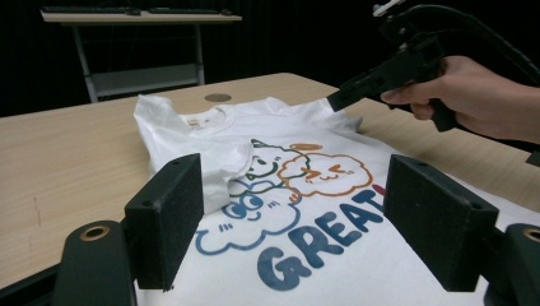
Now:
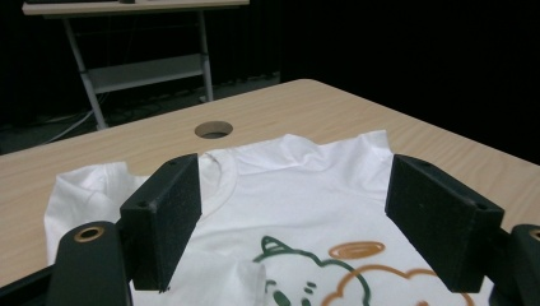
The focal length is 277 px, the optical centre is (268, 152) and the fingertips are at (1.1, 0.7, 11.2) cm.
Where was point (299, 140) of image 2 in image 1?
[277, 101]
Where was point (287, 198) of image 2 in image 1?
[267, 127]
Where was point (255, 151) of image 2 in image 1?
[247, 106]
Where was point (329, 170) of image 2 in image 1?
[295, 115]
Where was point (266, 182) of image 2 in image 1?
[254, 120]
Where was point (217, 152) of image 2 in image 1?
[222, 106]
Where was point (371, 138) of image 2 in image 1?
[325, 102]
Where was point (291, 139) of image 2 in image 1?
[271, 100]
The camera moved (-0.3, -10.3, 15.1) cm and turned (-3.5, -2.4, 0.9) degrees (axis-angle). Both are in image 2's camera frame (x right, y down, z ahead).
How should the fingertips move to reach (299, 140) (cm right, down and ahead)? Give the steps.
Same point in image 1: (277, 101)
Lens distortion: small
With the camera's turn undone = (277, 101) rotated by (3.5, 2.4, -0.9) degrees = (288, 83)
Parallax in y = 83 - 140 = -57 px
Pixels from centre = 83 - 152 = -69 px
Depth = (focal length · move down - pixels from centre · move ahead) / parallax = (277 · (-10.3) - (-69) · 15.1) / (-57) = (-2853.1 - (-1041.9)) / (-57) = -1811.2 / (-57) = 31.8 cm
Right of the camera = (x - centre x) · depth / focal length = (299 - 268) · 31.8 / 277 = 3.6 cm
Down from the camera = (y - centre y) · depth / focal length = (140 - 152) · 31.8 / 277 = -1.4 cm
From the fingertips = (right, down, depth) - fingertips = (3.6, -1.4, 31.8) - (1.1, 0.7, 11.2) = (2.5, -2.1, 20.6) cm
Would closing now pinch that exact spot? no
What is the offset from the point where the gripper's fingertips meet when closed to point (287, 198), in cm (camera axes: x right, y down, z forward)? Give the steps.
Same point in image 1: (267, 127)
Lens distortion: small
With the camera's turn undone = (267, 127) rotated by (3.5, 2.4, -0.9) degrees = (278, 110)
Parallax in y = 110 - 198 = -88 px
Pixels from centre = 110 - 152 = -42 px
Depth = (focal length · move down - pixels from centre · move ahead) / parallax = (277 · (-10.3) - (-42) · 15.1) / (-88) = (-2853.1 - (-634.2)) / (-88) = -2218.9 / (-88) = 25.2 cm
Right of the camera = (x - centre x) · depth / focal length = (287 - 268) · 25.2 / 277 = 1.7 cm
Down from the camera = (y - centre y) · depth / focal length = (198 - 152) · 25.2 / 277 = 4.2 cm
From the fingertips = (right, down, depth) - fingertips = (1.7, 4.2, 25.2) - (1.1, 0.7, 11.2) = (0.6, 3.5, 14.0) cm
Would closing now pinch that exact spot? no
